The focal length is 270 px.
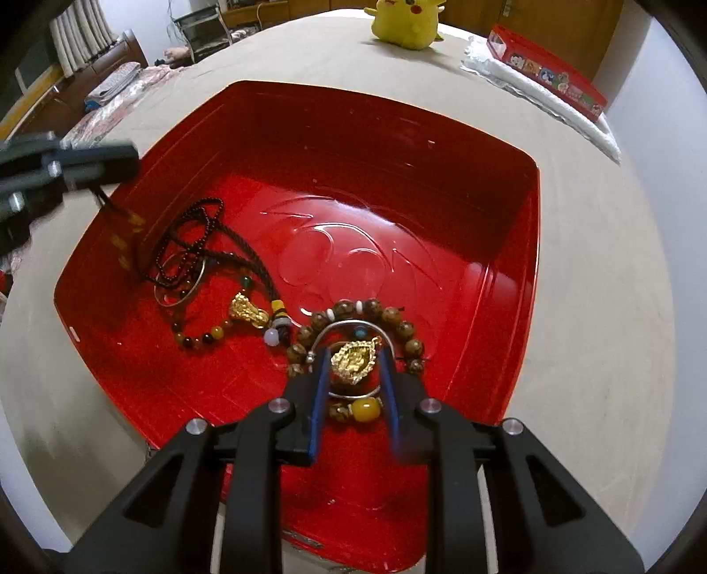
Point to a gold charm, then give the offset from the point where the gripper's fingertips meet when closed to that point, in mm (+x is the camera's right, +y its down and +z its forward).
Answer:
(248,309), offset (-65, -25, 24)

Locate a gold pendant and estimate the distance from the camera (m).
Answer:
[354,360], 0.140 m

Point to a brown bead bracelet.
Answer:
(398, 326)

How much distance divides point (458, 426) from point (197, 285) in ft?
0.551

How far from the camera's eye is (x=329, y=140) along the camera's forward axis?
19.2cm

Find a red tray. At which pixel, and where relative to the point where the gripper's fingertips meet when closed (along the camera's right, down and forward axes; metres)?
(508, 247), offset (0.095, -0.063, 0.019)

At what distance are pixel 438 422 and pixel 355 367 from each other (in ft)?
0.243

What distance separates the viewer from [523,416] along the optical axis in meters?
0.138

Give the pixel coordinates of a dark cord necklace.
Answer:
(195, 247)

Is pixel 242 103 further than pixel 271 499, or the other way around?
pixel 242 103

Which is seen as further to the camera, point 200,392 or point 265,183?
point 265,183

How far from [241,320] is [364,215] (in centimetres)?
11.0

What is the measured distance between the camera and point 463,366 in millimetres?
144

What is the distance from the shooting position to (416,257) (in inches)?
6.98

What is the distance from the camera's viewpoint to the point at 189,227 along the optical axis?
0.185 m

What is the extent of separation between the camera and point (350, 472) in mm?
127

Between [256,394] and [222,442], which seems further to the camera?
[256,394]

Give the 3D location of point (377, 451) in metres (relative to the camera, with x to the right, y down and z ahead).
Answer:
(0.013, 0.091, 0.133)

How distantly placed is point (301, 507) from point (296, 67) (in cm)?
49.8

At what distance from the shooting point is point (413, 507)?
0.117m

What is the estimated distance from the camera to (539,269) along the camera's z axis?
0.178m

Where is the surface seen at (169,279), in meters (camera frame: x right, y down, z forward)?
(-0.136, -0.008, 0.165)
